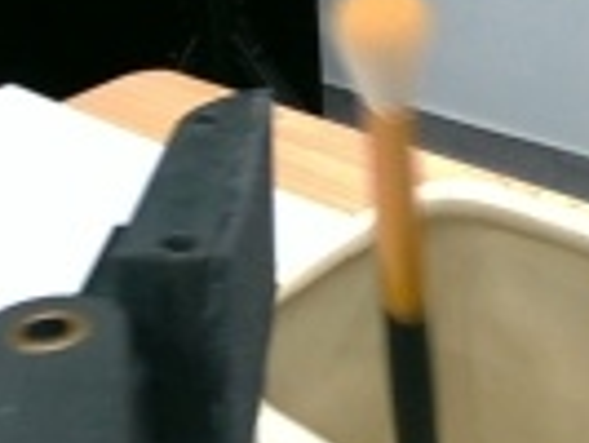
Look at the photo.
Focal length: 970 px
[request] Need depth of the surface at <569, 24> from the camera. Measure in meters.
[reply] 1.45
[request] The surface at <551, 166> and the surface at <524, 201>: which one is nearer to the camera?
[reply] surface at <524, 201>
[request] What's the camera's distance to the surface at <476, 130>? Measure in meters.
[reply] 1.67
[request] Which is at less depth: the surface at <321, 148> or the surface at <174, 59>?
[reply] surface at <321, 148>
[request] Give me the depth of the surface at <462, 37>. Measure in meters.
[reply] 1.60
